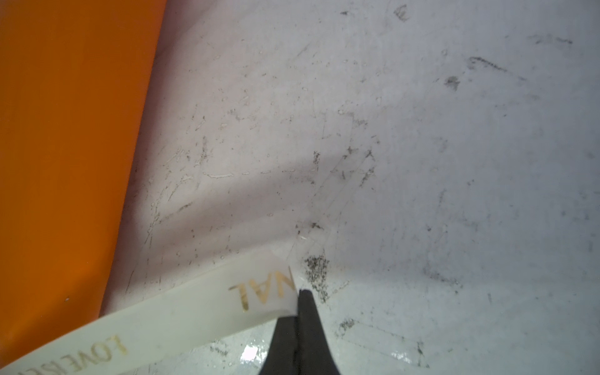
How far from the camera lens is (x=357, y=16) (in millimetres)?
146

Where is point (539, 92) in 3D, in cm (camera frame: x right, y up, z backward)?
(14.3, 4.9, -12.4)

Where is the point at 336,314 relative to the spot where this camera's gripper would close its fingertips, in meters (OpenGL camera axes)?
(0.027, -0.028, -0.038)

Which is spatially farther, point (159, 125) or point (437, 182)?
point (159, 125)

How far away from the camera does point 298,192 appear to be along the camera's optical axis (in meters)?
0.14

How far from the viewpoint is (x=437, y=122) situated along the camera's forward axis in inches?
5.19

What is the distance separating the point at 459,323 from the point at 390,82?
14.2 cm

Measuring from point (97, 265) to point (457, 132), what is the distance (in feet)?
0.82

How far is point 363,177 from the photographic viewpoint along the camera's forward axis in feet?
0.45

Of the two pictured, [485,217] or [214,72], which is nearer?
[485,217]

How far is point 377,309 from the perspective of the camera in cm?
12.9

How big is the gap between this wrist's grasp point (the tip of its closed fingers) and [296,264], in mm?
45

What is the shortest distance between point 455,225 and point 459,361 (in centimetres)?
7.1

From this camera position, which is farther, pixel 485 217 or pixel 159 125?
pixel 159 125

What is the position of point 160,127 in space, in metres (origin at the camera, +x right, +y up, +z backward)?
(-0.107, 0.040, -0.166)

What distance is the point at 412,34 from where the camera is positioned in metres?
0.14

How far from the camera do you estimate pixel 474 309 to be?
0.12 meters

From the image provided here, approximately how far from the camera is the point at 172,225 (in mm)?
157

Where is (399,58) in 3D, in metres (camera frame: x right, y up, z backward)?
(0.068, 0.076, -0.139)

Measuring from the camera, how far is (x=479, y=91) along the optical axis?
0.13 meters

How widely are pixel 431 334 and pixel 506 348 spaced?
0.124ft

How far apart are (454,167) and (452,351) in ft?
0.33

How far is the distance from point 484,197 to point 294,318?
12.7 cm

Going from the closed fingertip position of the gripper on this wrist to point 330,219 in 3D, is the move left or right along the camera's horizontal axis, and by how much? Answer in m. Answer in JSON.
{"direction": "right", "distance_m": 0.023}

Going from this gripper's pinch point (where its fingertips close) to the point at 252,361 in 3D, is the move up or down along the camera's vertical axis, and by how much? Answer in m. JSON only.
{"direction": "down", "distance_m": 0.060}
